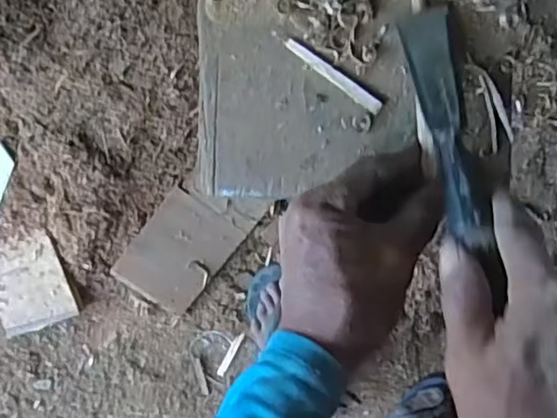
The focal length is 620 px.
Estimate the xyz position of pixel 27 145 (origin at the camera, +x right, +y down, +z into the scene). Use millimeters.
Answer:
(-395, -100, 995)

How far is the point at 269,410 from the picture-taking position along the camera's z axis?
1.011 feet

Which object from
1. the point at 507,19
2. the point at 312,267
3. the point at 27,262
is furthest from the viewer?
the point at 27,262

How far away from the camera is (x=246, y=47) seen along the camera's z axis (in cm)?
41.1

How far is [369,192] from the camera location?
14.02 inches

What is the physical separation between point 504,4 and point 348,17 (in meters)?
0.10

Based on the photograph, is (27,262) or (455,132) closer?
(455,132)

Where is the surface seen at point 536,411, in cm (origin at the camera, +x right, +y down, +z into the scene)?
(11.0, 8.7, 25.9)

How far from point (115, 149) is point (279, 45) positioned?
0.63 m

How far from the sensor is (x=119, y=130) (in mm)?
968

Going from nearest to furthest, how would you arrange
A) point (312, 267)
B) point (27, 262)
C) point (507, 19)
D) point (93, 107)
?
point (312, 267), point (507, 19), point (93, 107), point (27, 262)

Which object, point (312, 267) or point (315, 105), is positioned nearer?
point (312, 267)

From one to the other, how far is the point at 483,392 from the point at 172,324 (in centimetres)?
86.4

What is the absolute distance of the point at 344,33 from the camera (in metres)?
0.40

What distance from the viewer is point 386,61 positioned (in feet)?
1.31

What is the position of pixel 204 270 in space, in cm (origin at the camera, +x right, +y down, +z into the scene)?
(-12.6, 10.6, 106.3)

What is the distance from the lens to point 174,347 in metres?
1.10

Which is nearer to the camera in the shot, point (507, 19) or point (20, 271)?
point (507, 19)

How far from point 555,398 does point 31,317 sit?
100.1 centimetres

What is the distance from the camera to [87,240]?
40.41 inches

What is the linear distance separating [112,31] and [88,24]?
0.03 m

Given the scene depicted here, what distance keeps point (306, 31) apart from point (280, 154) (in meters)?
0.08

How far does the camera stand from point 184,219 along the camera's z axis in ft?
3.37
